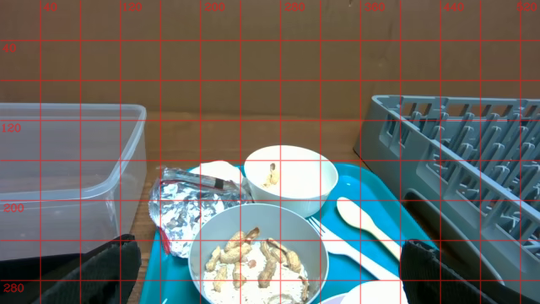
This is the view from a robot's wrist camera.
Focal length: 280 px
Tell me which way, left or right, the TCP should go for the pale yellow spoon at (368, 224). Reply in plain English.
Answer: Should be right.
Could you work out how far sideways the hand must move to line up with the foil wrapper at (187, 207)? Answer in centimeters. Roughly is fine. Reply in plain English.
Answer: 9 centimetres left.
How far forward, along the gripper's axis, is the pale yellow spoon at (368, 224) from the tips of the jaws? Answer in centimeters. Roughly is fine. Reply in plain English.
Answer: Around 19 centimetres forward.
